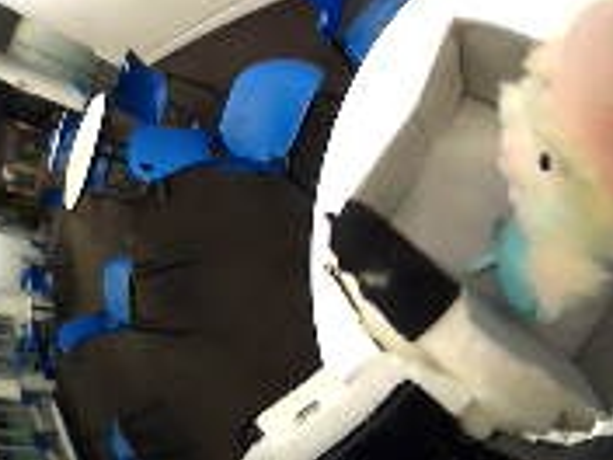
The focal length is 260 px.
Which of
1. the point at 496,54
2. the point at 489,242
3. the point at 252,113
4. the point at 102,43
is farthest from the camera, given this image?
the point at 102,43

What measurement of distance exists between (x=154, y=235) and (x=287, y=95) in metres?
1.905

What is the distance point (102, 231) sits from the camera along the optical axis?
9.392 ft

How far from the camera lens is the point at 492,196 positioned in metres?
0.290

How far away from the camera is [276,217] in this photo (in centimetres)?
150.8

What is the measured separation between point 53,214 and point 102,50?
455.6 cm

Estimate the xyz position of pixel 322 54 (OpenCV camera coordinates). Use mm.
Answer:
(122, -1086, 1385)

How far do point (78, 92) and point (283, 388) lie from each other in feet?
18.152

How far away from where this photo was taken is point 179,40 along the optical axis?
2.254 metres

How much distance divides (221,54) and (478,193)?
2504 mm

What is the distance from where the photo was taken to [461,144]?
30.8 cm

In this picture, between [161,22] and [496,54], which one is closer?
[496,54]

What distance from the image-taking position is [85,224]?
131.19 inches

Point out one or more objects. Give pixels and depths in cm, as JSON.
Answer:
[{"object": "container", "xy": [437, 130], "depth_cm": 29.1}]

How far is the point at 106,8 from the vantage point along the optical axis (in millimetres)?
1587

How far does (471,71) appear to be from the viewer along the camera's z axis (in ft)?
0.783

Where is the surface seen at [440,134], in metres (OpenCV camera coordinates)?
(0.180, -0.116, 0.309)

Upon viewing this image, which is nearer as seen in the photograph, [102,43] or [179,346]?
[179,346]
